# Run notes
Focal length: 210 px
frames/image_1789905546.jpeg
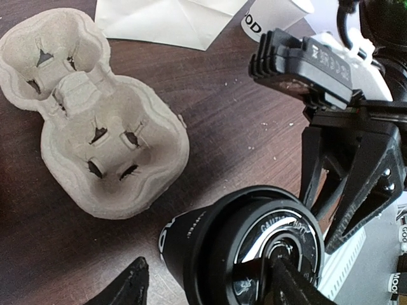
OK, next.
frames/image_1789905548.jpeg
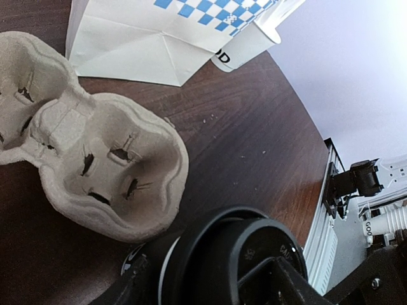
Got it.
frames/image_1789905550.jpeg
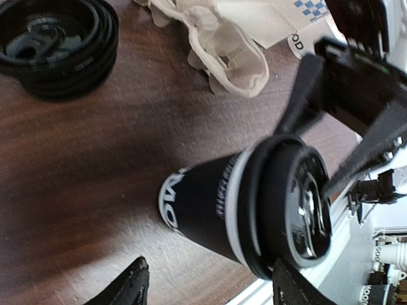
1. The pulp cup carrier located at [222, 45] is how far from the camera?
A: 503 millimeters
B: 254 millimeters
B: 254 millimeters
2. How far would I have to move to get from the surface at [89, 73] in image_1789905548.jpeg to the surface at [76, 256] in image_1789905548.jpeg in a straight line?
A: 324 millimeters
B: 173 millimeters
B: 173 millimeters
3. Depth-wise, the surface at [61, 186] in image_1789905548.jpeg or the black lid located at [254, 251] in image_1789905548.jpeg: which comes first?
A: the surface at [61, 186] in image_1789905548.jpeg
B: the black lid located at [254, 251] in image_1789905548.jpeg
B: the black lid located at [254, 251] in image_1789905548.jpeg
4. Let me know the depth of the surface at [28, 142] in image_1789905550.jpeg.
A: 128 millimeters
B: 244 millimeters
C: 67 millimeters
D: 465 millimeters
A: 128 millimeters
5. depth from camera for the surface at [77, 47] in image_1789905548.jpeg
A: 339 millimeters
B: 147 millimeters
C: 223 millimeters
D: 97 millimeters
B: 147 millimeters
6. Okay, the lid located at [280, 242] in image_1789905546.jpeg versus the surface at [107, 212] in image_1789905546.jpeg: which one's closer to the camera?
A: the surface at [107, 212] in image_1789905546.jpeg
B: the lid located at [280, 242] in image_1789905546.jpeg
B: the lid located at [280, 242] in image_1789905546.jpeg
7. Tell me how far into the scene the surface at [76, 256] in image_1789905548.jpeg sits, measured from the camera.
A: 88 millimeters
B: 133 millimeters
B: 133 millimeters
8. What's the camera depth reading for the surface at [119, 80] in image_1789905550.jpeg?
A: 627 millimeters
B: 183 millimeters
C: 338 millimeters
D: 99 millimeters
B: 183 millimeters
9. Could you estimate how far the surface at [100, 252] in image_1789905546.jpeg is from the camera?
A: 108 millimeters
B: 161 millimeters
B: 161 millimeters
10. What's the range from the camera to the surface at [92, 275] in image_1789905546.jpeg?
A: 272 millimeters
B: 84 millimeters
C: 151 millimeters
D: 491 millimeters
C: 151 millimeters
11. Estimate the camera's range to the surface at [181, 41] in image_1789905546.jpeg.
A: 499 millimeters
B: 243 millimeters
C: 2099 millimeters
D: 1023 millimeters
B: 243 millimeters
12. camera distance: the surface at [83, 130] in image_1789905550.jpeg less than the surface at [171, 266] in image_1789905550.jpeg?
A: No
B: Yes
B: Yes
